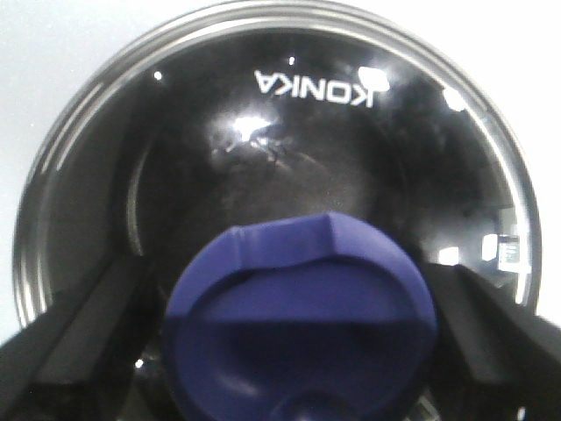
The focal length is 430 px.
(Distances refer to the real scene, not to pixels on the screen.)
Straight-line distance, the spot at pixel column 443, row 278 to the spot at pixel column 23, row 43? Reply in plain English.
Taking depth into account, the spot at pixel column 443, row 278 and the spot at pixel column 23, row 43 are 214 millimetres apart.
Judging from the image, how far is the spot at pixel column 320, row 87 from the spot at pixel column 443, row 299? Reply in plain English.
The direct distance between the spot at pixel column 320, row 87 and the spot at pixel column 443, row 299 works out to 101 millimetres.
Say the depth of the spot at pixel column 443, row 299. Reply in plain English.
The estimated depth of the spot at pixel column 443, row 299 from the camera is 96 millimetres.
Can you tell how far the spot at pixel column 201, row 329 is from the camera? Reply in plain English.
The spot at pixel column 201, row 329 lies at roughly 87 millimetres from the camera.
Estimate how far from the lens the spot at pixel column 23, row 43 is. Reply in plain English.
The z-distance from the camera to the spot at pixel column 23, row 43 is 209 millimetres.
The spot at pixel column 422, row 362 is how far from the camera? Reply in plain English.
Seen from the camera, the spot at pixel column 422, row 362 lies at a depth of 89 millimetres.
